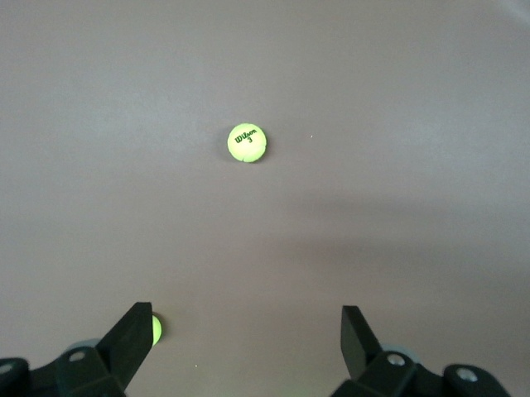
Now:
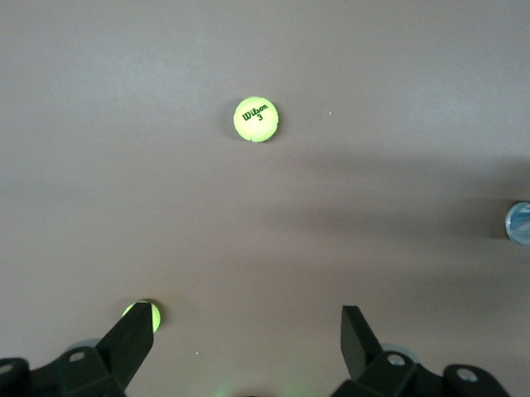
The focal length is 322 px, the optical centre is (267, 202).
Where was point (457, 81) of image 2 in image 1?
[419, 106]
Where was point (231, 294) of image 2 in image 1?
[228, 305]
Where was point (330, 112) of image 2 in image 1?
[311, 135]
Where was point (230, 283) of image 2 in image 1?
[227, 294]
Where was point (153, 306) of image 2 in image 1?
[154, 317]
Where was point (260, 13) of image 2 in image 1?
[248, 55]
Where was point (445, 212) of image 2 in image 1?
[421, 221]
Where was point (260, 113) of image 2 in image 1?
[250, 136]
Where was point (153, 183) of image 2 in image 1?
[157, 202]
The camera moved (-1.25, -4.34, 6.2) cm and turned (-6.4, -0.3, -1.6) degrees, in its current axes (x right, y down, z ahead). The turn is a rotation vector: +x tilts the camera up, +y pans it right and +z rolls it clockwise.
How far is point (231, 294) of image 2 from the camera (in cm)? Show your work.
In image 1: (228, 305)
Lens distortion: small
With the camera's turn undone = (228, 305) rotated by (6.4, 0.3, 1.6) degrees = (229, 265)
Parallax in y = 265 - 294 = -29 px
Pixels from centre = 265 - 202 = 63 px
Depth = (focal length * move down - pixels from centre * move ahead) / parallax = (322 * (-4.34) - 63 * 6.2) / (-29) = (-1397.48 - 390.6) / (-29) = -1788.08 / (-29) = 61.7 cm
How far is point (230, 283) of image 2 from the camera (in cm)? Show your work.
In image 1: (227, 294)
Lens distortion: small
With the camera's turn undone = (227, 294) rotated by (6.4, 0.3, 1.6) degrees = (228, 255)
Parallax in y = 255 - 283 = -28 px
Pixels from centre = 255 - 202 = 53 px
Depth = (focal length * move down - pixels from centre * move ahead) / parallax = (322 * (-4.34) - 53 * 6.2) / (-28) = (-1397.48 - 328.6) / (-28) = -1726.08 / (-28) = 61.6 cm
